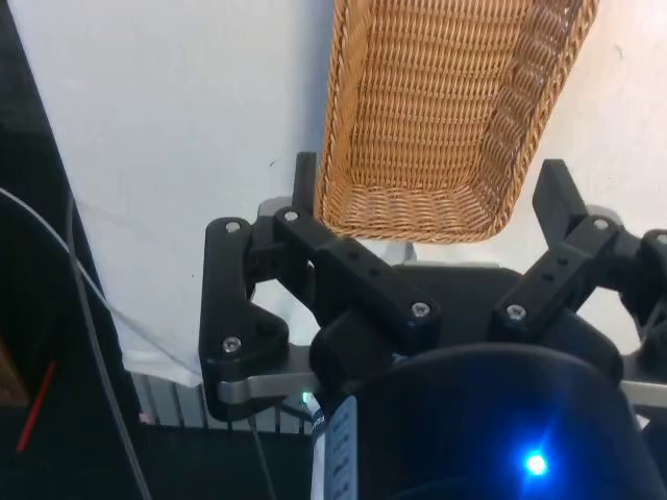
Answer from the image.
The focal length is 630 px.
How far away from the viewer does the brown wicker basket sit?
59.2 cm.
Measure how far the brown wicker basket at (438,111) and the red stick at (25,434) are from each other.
131.8 cm.
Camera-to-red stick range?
147.8 cm.
